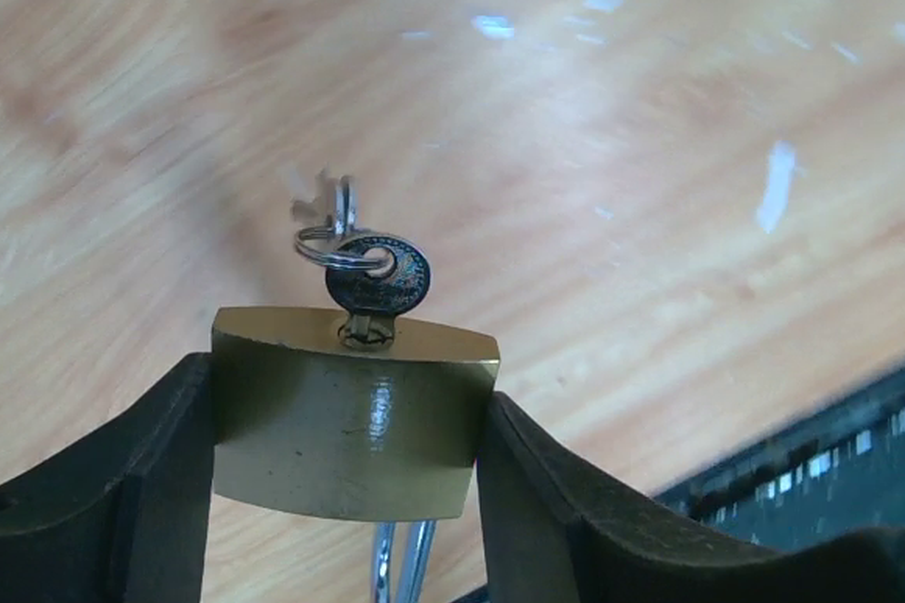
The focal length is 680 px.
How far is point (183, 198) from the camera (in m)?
0.255
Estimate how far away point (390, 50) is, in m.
0.244
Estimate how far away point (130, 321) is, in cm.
27.0
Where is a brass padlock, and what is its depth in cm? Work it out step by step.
Location: (354, 388)
Edge pixels: (314, 514), (384, 234)
Apparent span = sqrt((384 - 314)**2 + (514 - 234)**2) = 289 px
Actual span ~ 5.5 cm
Depth = focal length * actual span / apparent span = 680 * 5.5 / 289 = 12.9 cm
